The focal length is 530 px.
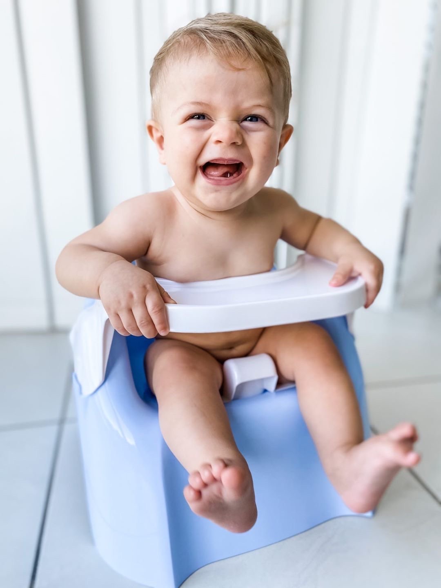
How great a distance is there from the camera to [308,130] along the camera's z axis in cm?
113

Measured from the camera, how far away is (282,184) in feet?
3.75

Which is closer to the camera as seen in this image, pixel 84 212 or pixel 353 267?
pixel 353 267

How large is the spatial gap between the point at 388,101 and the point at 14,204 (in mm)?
785

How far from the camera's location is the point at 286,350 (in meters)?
0.62

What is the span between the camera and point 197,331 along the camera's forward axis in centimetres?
48

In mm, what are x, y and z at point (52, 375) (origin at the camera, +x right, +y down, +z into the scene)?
(-302, 146, 958)

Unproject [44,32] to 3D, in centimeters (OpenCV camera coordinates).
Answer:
(-31, -46, 94)

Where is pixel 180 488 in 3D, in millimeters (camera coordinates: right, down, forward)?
(-40, 194, 531)

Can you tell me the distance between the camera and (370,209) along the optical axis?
1179 millimetres

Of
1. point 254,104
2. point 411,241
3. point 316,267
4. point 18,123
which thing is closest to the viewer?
point 254,104

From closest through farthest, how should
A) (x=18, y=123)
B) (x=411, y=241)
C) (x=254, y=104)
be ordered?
(x=254, y=104) < (x=18, y=123) < (x=411, y=241)

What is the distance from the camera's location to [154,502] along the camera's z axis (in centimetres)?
52

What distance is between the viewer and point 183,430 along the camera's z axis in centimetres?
49

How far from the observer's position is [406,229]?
46.3 inches

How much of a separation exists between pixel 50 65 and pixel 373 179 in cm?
69

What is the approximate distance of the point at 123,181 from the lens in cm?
108

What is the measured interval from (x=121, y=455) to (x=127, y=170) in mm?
684

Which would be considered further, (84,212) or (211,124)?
(84,212)

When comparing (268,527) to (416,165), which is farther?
(416,165)

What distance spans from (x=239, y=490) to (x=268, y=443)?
0.43 feet

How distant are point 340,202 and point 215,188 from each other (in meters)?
0.72

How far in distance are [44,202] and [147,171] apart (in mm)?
211
